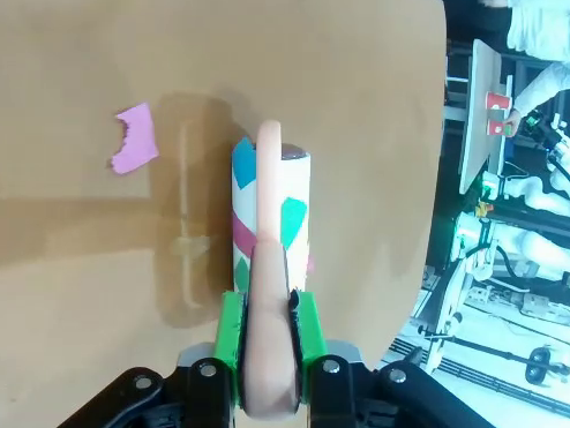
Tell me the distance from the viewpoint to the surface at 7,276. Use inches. 5.4 inches
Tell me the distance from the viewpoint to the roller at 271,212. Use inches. 6.7 inches
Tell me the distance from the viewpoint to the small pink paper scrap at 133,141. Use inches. 7.1 inches
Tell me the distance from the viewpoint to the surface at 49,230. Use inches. 6.0 inches
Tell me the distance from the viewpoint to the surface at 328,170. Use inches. 13.7 inches
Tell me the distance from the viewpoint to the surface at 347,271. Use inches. 17.1 inches
